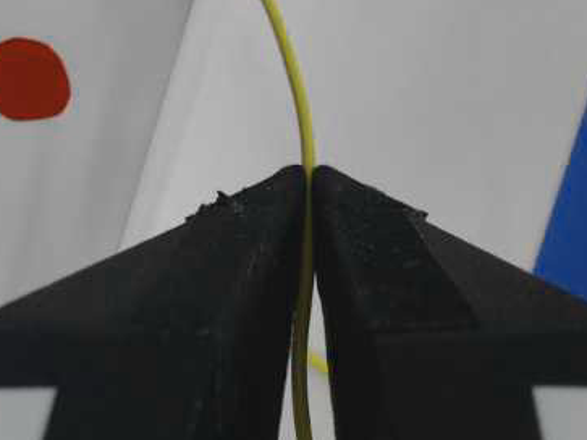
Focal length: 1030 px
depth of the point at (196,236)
11.4 centimetres
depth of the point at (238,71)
21.1 centimetres
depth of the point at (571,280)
22.9 centimetres
